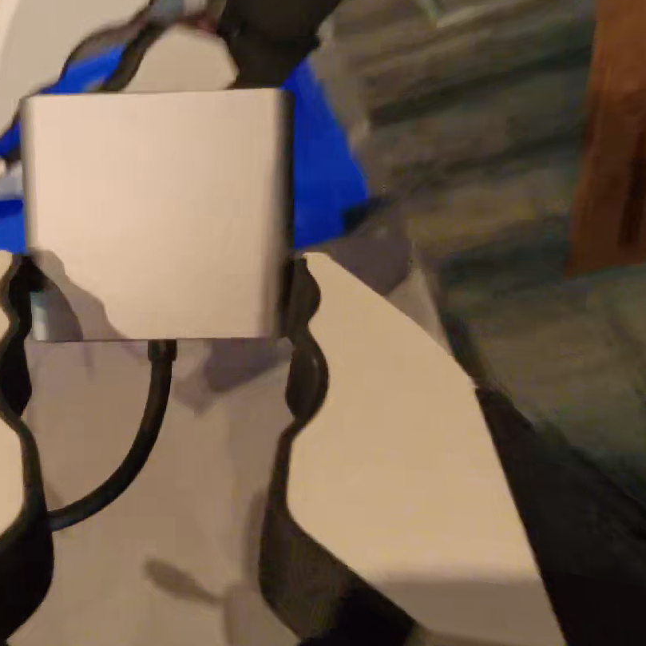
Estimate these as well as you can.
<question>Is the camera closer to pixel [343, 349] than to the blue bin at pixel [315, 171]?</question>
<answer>Yep.</answer>
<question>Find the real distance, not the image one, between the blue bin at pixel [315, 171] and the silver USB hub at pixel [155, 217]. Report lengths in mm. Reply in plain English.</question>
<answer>I get 287 millimetres.</answer>
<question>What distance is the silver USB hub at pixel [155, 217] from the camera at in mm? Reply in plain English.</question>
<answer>Somewhere near 129 millimetres.</answer>
